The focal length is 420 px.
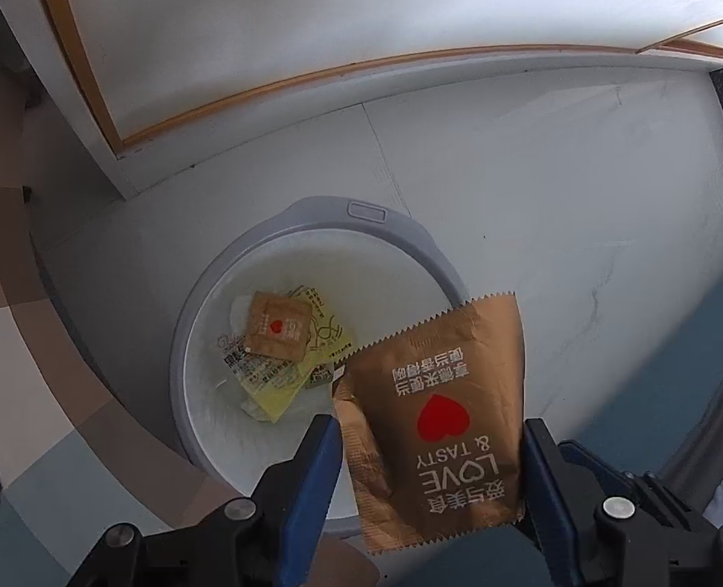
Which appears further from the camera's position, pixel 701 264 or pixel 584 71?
pixel 701 264

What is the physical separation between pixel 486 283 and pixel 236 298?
31.5 cm

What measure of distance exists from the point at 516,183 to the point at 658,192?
408 millimetres

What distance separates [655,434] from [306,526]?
23.73 inches

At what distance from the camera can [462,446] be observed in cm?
10.7

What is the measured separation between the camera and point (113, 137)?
260 millimetres

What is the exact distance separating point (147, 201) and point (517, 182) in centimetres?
47.4

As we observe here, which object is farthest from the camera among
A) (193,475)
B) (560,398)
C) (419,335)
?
(560,398)

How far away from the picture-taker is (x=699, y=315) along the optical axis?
26.28 inches

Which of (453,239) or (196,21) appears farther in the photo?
(453,239)

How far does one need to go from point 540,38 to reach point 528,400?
489mm

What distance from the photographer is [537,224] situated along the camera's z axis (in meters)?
0.568

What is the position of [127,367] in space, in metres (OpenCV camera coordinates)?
(-0.251, 0.072, 0.395)

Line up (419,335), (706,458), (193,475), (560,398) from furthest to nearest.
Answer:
1. (560,398)
2. (706,458)
3. (193,475)
4. (419,335)

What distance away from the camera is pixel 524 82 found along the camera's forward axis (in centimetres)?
56.8

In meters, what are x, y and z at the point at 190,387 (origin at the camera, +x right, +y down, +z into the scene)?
(-0.095, 0.049, 0.215)

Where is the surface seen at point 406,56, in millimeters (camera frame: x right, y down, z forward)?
(35, -227, 358)

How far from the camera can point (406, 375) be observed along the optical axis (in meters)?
0.121

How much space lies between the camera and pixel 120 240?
1.288 feet

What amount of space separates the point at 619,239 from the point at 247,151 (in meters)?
0.608

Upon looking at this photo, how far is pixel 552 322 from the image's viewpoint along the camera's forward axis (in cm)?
57.6

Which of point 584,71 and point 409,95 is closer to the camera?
point 409,95

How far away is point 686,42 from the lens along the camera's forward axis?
0.596 meters
